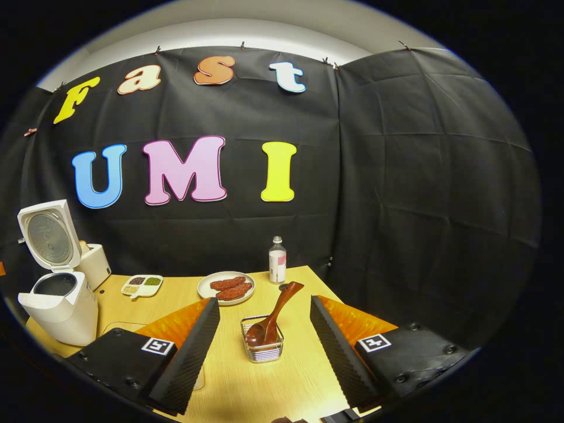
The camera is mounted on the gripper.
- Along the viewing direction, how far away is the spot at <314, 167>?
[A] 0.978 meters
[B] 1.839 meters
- A
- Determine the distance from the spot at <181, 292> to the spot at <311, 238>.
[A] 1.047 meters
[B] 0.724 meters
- B
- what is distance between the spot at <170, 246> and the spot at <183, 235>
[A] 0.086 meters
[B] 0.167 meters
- A
